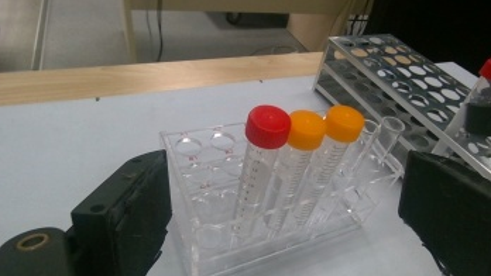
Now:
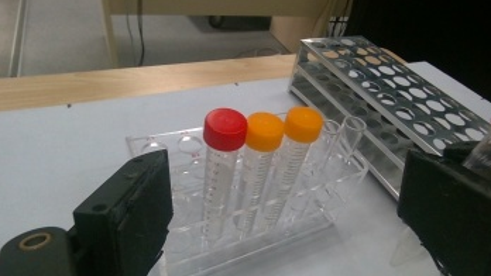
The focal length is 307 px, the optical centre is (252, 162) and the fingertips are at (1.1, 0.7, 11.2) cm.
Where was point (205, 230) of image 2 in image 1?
[236, 227]
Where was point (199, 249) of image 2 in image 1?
[229, 247]
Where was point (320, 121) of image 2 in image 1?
[362, 121]
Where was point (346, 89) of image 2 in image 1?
[374, 89]
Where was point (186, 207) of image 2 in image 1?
[221, 204]
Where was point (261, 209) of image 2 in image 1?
[293, 208]
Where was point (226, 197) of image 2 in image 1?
[262, 195]
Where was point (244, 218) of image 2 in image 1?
[276, 217]
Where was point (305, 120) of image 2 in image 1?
[346, 119]
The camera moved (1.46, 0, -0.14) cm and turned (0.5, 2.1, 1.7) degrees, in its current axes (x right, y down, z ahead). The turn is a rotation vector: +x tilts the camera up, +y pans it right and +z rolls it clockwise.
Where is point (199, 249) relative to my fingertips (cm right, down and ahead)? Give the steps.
In image 1: (229, 247)
Lens distortion: small
Corrected for the turn = (229, 247) rotated by (-0.5, -2.1, -1.7) degrees = (220, 251)
Shift in x = 220 - 199 = 21 px
Pixels from centre = 220 - 252 = -32 px
Depth = (focal length * move right - pixels from centre * move ahead) / shift = (307 * 1.46 - (-32) * (-0.14)) / 21 = (448.22 - 4.48) / 21 = 443.74 / 21 = 21.1 cm
Right of the camera = (x - centre x) * depth / focal length = (199 - 252) * 21.1 / 307 = -3.6 cm
Down from the camera = (y - centre y) * depth / focal length = (249 - 162) * 21.1 / 307 = 6.0 cm
From the fingertips = (right, down, depth) - fingertips = (-3.6, 6.0, 21.1) - (1.1, 0.7, 11.2) = (-4.7, 5.3, 9.9) cm
Between the fingers? no
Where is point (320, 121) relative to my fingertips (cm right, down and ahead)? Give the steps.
In image 1: (362, 121)
Lens distortion: small
Corrected for the turn = (362, 121) rotated by (-0.5, -2.1, -1.7) degrees = (348, 121)
Shift in x = 348 - 320 = 28 px
Pixels from centre = 348 - 252 = 96 px
Depth = (focal length * move right - pixels from centre * move ahead) / shift = (307 * 1.46 - 96 * (-0.14)) / 28 = (448.22 - (-13.44)) / 28 = 461.66 / 28 = 16.5 cm
Right of the camera = (x - centre x) * depth / focal length = (320 - 252) * 16.5 / 307 = 3.7 cm
Down from the camera = (y - centre y) * depth / focal length = (121 - 162) * 16.5 / 307 = -2.2 cm
From the fingertips = (right, down, depth) - fingertips = (3.7, -2.2, 16.5) - (1.1, 0.7, 11.2) = (2.6, -2.9, 5.3) cm
Between the fingers? no
